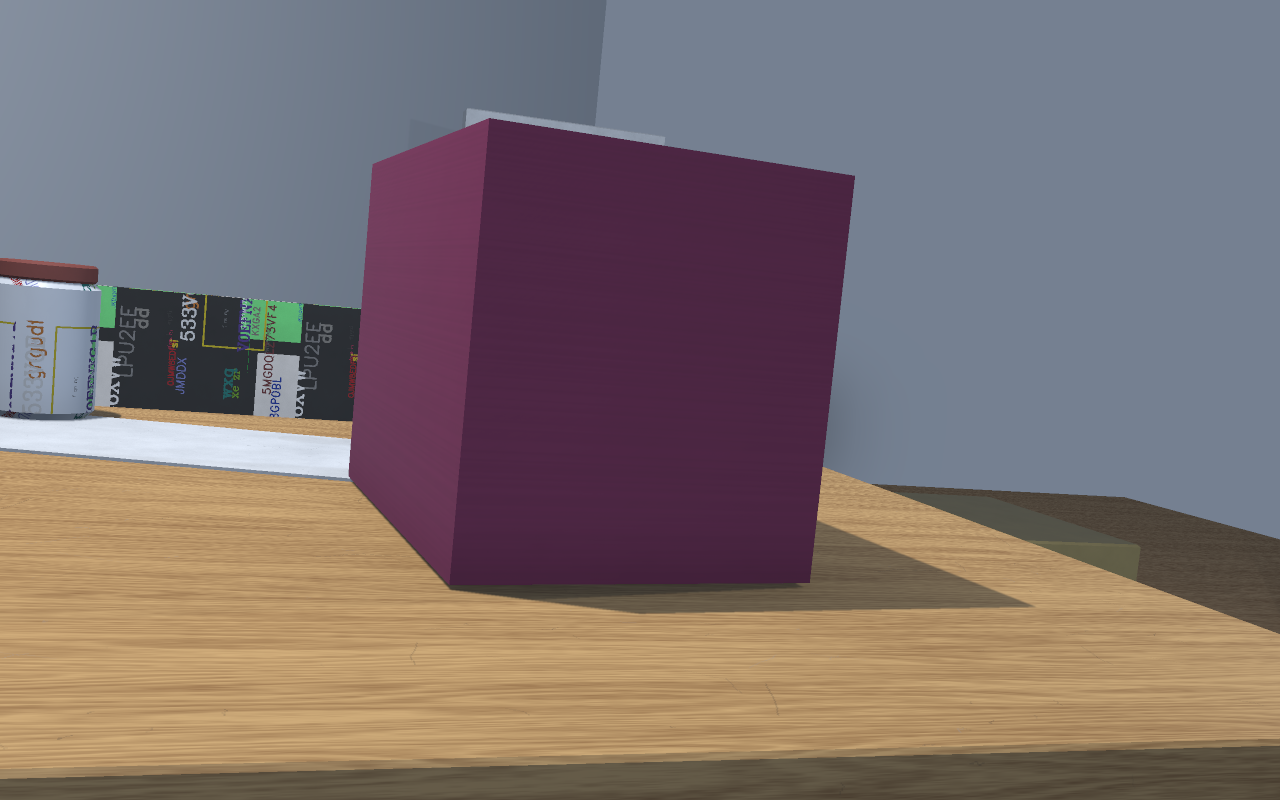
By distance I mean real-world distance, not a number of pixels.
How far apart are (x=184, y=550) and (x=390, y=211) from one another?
262 mm

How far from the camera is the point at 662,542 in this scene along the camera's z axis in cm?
59.9

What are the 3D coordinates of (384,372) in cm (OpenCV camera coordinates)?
(-16.0, -1.7, 73.2)

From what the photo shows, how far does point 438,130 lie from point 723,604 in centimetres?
441.2

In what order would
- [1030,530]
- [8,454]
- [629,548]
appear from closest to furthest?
[629,548]
[8,454]
[1030,530]

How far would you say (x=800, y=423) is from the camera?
24.51 inches

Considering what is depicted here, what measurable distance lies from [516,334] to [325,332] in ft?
2.74

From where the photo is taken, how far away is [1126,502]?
6326 mm

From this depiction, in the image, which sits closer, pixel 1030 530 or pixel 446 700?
pixel 446 700

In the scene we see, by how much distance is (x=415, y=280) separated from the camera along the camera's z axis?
26.15 inches

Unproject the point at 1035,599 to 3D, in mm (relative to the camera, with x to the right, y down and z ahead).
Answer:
(224, 113, 661)

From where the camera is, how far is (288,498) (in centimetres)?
74.1

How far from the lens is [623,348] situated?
0.58 meters

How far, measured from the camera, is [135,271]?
11.536 ft

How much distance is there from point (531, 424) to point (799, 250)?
0.17m

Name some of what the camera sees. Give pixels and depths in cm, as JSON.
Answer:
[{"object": "jar", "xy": [48, 339], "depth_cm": 94.4}]

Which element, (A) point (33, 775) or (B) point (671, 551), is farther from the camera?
(B) point (671, 551)

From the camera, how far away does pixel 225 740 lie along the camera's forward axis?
1.168 ft
